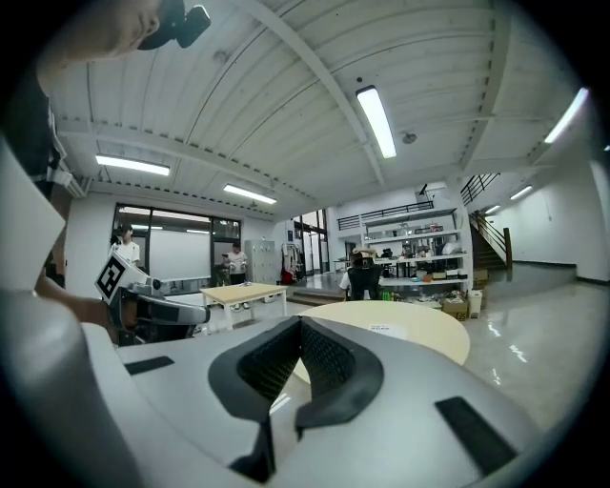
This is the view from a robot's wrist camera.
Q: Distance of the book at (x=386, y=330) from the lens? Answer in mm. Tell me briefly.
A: The depth of the book at (x=386, y=330) is 588mm.
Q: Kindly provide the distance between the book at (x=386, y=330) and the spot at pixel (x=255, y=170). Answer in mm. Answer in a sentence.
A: A straight line from the book at (x=386, y=330) to the spot at pixel (x=255, y=170) would be 2916mm long.
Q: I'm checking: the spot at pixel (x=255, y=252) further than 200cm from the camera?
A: Yes
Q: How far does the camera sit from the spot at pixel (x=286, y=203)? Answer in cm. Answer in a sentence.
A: In camera coordinates, the spot at pixel (x=286, y=203) has a depth of 417.3cm.
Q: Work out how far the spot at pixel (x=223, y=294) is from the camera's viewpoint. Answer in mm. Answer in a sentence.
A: The spot at pixel (x=223, y=294) has a depth from the camera of 1611mm.
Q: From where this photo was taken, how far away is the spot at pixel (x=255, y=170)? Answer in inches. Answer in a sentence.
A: Looking through the camera, the spot at pixel (x=255, y=170) is about 96.2in away.
